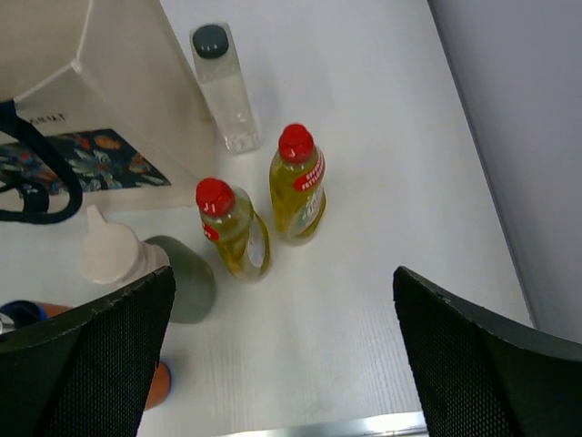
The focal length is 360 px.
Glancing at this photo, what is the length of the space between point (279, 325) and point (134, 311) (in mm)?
344

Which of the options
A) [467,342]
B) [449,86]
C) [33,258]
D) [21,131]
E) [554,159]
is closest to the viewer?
[467,342]

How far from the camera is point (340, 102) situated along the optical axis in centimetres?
53.2

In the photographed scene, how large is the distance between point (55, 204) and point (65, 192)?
0.120 ft

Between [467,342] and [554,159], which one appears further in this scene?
[554,159]

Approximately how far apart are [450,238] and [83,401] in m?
0.452

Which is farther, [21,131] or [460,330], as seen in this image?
[21,131]

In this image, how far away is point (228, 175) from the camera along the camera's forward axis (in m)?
0.506

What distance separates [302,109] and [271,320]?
0.305 metres

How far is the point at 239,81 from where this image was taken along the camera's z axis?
1.238 ft

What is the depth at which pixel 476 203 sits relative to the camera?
0.469 metres

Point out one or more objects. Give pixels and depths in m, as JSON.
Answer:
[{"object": "yellow bottles", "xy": [232, 228], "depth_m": 0.306}, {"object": "grey wall", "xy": [519, 137], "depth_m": 0.456}]

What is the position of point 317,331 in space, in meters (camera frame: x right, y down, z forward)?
(0.033, 0.133, 0.431)

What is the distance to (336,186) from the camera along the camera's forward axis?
48.9 centimetres

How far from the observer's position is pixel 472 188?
476 mm

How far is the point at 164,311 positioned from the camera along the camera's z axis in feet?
0.441

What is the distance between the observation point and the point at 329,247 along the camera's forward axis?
1.519 feet

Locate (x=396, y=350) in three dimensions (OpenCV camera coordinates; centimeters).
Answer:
(12.4, 15.2, 41.8)
